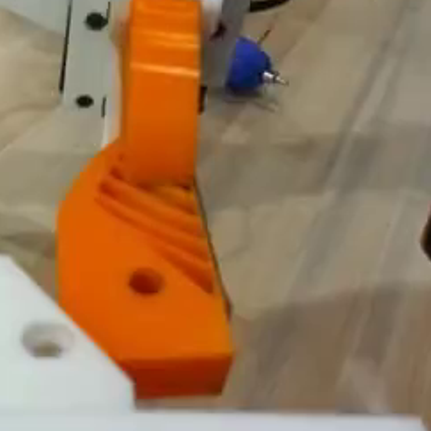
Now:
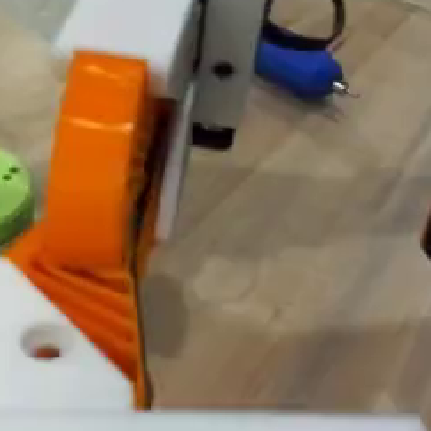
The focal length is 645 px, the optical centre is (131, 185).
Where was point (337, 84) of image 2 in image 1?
[267, 74]
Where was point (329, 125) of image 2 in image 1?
[264, 115]
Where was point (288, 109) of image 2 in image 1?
[222, 105]
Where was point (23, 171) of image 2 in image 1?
out of view
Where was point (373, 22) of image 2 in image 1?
[298, 7]
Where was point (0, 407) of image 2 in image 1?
on the gripper
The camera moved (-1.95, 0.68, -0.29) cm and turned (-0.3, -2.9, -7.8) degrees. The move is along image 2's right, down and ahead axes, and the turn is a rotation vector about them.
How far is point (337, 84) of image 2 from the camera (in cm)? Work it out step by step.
In image 1: (267, 74)
Lens distortion: small
With the camera's turn undone = (267, 74) rotated by (0.3, 2.9, 7.8) degrees = (316, 91)
Parallax in x = 316 − 337 = -21 px
Pixels from centre = 316 − 131 = 185 px
Depth = (focal length × move right − pixels from centre × move ahead) / parallax = (645 × (-1.95) − 185 × (-0.29)) / (-21) = (-1257.75 − (-53.65)) / (-21) = -1204.1 / (-21) = 57.3 cm
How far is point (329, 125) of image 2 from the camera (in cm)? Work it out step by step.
In image 1: (264, 115)
Lens distortion: small
With the camera's turn undone = (264, 115) rotated by (0.3, 2.9, 7.8) degrees = (307, 132)
Parallax in x = 307 − 329 = -22 px
Pixels from centre = 307 − 131 = 176 px
Depth = (focal length × move right − pixels from centre × move ahead) / parallax = (645 × (-1.95) − 176 × (-0.29)) / (-22) = (-1257.75 − (-51.04)) / (-22) = -1206.71 / (-22) = 54.9 cm
